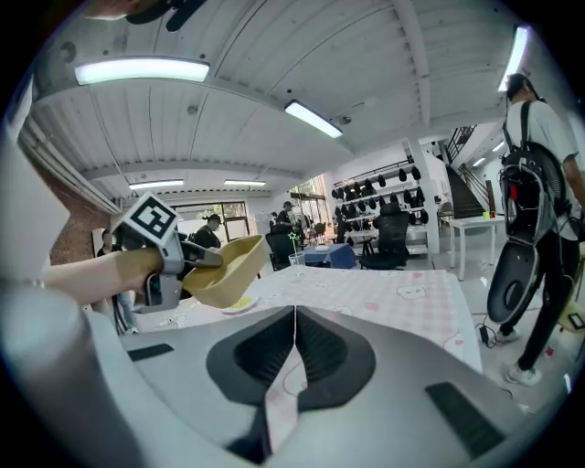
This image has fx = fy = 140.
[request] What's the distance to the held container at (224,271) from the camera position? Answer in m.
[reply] Roughly 0.270 m from the viewpoint.
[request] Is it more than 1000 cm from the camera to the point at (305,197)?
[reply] No
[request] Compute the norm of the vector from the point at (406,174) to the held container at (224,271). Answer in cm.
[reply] Roughly 331.9 cm.
